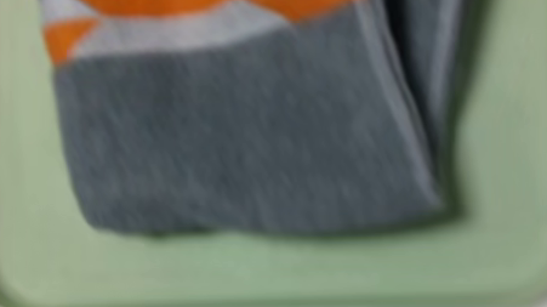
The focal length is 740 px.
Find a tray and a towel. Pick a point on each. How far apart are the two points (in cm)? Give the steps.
Tray: at (508, 246), depth ~ 32.4 cm
Towel: at (252, 46), depth ~ 31.6 cm
Difference across the image ~ 14.1 cm
Depth difference = 32.4 - 31.6 = 0.8 cm
Straight-line distance = sqrt(difference across the image**2 + depth difference**2) = sqrt(14.1**2 + 0.8**2) = 14.1 cm
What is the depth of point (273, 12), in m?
0.32
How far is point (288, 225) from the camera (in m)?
0.31
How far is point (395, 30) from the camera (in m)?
0.32
